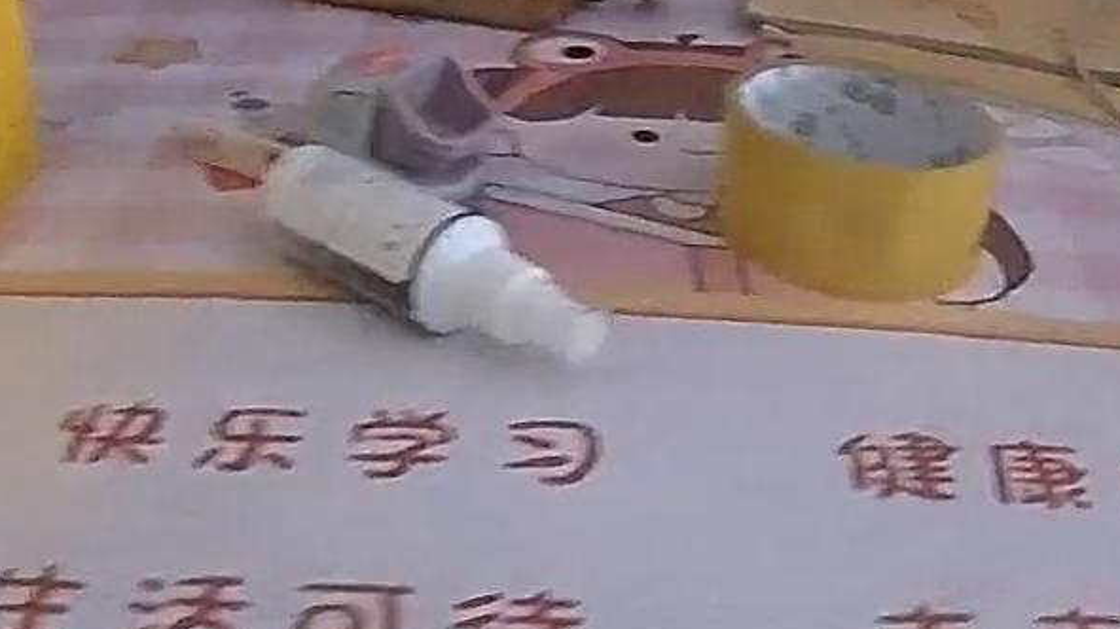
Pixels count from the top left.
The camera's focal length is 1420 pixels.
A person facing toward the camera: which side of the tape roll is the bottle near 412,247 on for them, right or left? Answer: right
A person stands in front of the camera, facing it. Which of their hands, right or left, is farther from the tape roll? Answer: right
